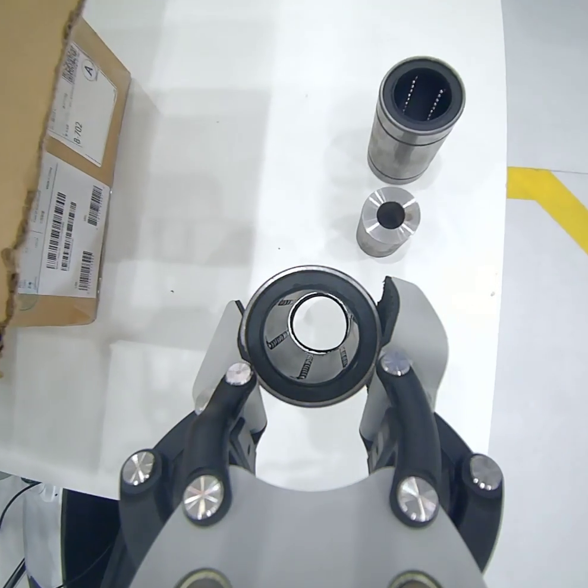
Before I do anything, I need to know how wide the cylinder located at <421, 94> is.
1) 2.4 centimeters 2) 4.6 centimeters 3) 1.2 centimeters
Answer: 2
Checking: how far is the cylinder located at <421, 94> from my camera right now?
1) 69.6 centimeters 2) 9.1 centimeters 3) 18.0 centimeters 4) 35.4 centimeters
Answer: 3
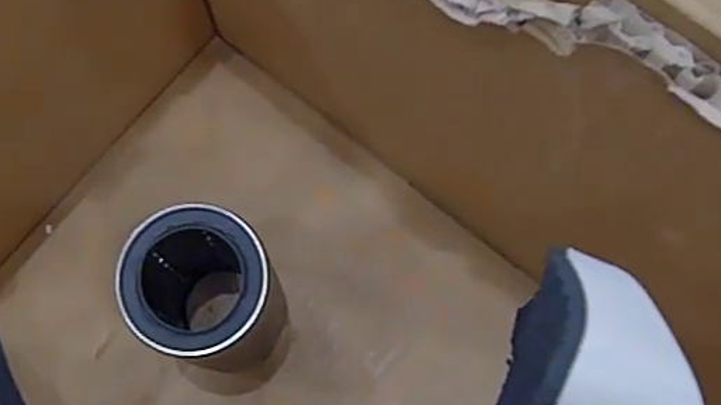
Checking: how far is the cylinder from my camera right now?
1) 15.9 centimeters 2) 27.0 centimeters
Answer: 2
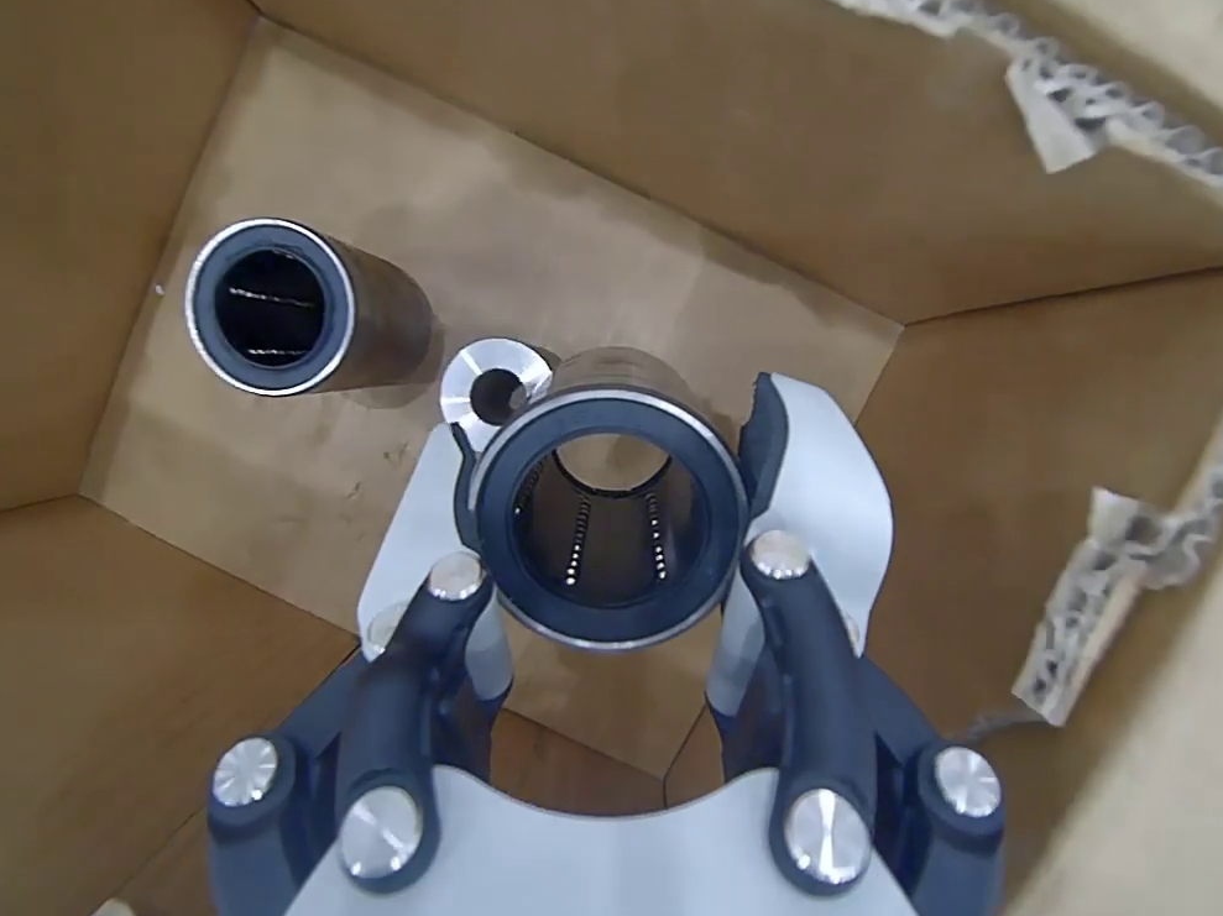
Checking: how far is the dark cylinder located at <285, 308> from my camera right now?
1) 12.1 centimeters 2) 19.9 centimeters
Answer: 2
